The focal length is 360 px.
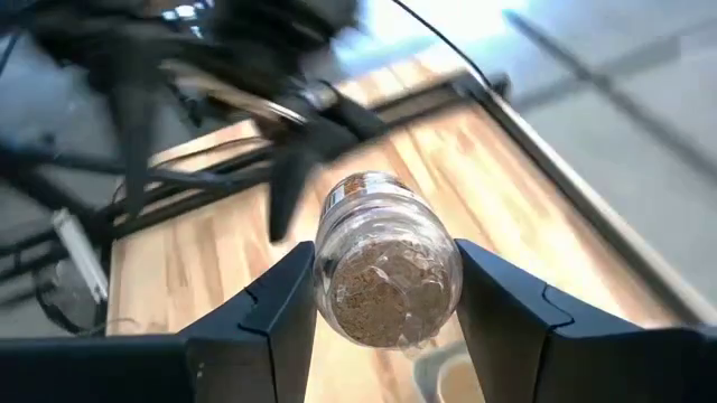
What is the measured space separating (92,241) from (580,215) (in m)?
0.790

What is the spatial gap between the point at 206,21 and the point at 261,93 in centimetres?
4.5

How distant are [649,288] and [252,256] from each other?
1.827 feet

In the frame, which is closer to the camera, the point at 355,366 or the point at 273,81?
the point at 273,81

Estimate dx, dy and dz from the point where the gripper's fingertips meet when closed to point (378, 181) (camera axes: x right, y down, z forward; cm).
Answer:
(-0.4, -2.4, 0.9)

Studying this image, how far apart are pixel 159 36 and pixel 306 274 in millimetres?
146

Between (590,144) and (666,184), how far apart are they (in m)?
0.325

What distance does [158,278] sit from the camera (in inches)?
23.19

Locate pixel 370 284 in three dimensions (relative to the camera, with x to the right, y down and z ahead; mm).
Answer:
(3, 21, 88)

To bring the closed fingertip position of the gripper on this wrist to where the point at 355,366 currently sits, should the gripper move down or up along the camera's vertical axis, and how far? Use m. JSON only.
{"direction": "down", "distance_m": 0.197}

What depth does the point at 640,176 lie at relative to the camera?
5.004ft

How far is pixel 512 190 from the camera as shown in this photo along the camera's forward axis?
581mm

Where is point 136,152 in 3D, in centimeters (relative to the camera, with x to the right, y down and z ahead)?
(-9.6, -2.0, 15.8)

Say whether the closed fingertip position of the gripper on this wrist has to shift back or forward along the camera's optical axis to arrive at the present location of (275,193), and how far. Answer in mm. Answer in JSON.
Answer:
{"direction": "forward", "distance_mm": 108}

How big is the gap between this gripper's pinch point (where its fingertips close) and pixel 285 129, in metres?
0.137

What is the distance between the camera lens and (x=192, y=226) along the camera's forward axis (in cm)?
64.1

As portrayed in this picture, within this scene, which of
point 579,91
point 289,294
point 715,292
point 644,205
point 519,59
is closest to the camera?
point 289,294

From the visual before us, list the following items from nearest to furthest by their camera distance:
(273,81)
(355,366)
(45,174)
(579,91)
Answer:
(273,81) → (355,366) → (45,174) → (579,91)

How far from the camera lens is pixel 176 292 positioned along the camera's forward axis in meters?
0.569

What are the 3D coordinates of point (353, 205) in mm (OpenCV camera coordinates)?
(-1, 2, 105)

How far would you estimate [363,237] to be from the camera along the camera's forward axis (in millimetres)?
90

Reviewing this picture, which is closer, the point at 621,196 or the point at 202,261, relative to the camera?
the point at 202,261

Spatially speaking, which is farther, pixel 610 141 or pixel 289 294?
pixel 610 141

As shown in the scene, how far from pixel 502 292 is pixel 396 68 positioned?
0.791 metres

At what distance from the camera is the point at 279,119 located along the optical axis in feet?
0.698

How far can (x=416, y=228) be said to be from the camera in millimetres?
92

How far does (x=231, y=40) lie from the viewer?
0.618 ft
